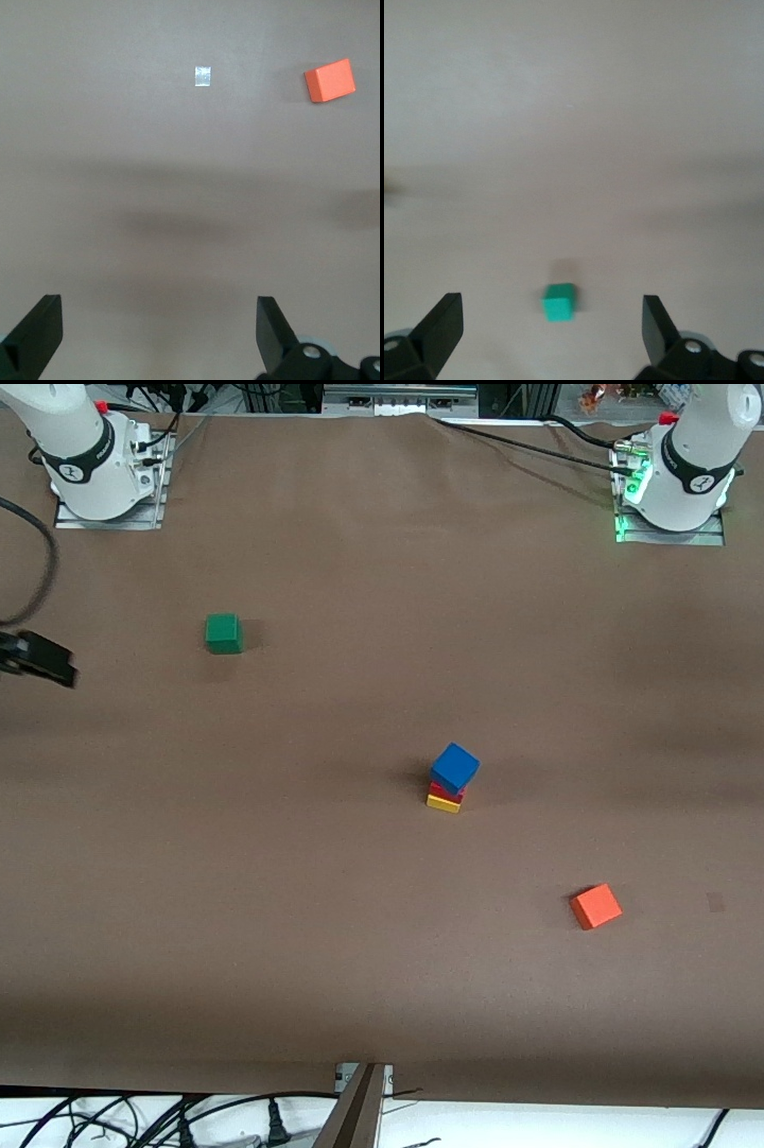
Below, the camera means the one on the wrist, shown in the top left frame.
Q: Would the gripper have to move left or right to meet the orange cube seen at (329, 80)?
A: Right.
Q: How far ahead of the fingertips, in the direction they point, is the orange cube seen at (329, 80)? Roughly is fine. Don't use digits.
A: Thirty-three centimetres.
